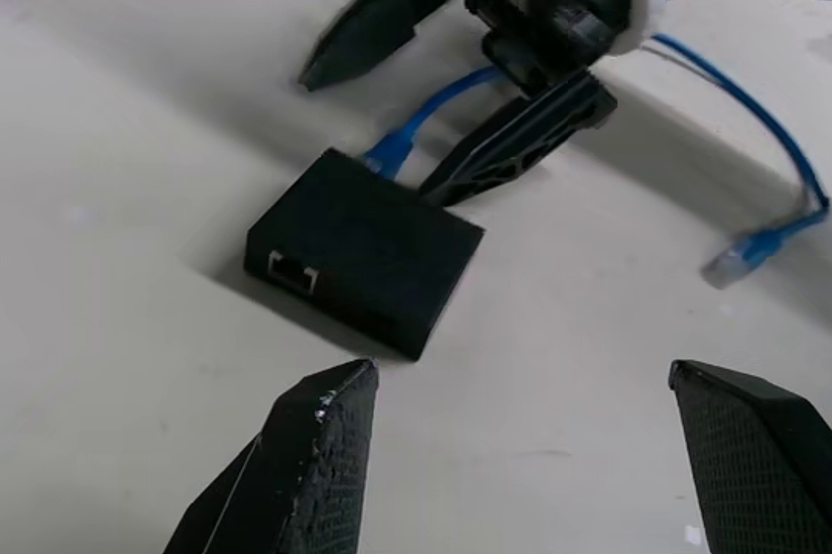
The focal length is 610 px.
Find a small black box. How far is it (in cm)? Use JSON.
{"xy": [351, 241], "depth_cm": 16.9}
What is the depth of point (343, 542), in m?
0.079
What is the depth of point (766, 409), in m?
0.076
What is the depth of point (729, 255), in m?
0.250
